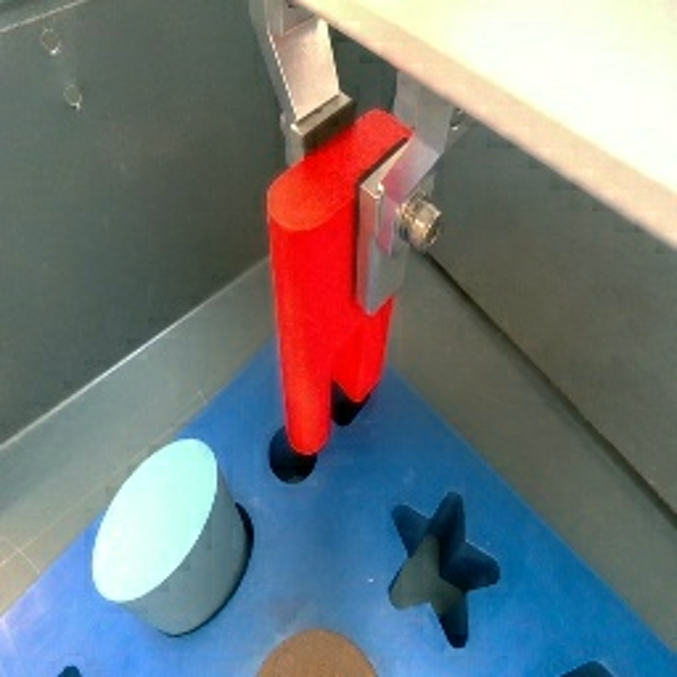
Say the depth of the spot at pixel (120,482). (Unit: cm) Answer: 23.4cm
Say the depth of the spot at pixel (167,511). (Unit: cm) Answer: 12.7cm
Say the depth of the spot at pixel (181,78). (Unit: cm) Answer: 23.0cm
Say the depth of the spot at pixel (506,548). (Unit: cm) Answer: 17.1cm
Say the depth of the spot at pixel (109,157). (Unit: cm) Answer: 22.4cm
Say the depth of the spot at pixel (379,249). (Unit: cm) Answer: 12.6cm
Give me the range from the camera to the spot at pixel (532,334). (Unit: cm) Answer: 26.5cm
